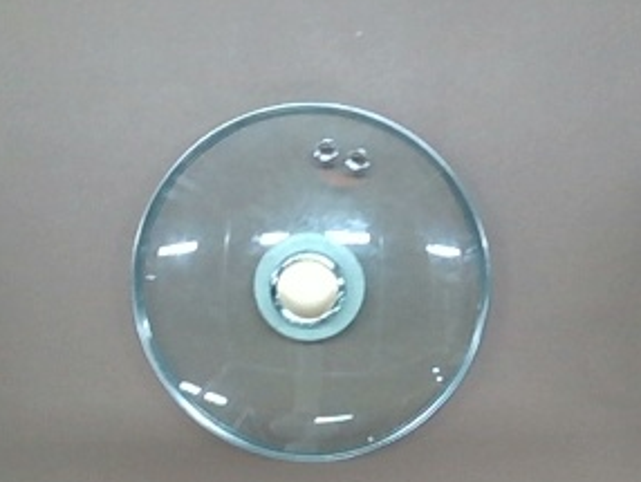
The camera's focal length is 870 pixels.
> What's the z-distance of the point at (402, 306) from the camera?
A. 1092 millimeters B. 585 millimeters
B.
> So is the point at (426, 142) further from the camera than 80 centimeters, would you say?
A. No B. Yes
A.
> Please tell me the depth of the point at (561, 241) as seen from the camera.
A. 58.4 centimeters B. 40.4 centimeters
A.
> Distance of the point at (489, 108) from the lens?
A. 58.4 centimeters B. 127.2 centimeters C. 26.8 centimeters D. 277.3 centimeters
A.
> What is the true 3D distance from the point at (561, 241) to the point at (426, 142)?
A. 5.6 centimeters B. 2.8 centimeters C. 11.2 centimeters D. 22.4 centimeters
C.
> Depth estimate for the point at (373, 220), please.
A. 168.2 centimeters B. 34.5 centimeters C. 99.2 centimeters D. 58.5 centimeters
D.
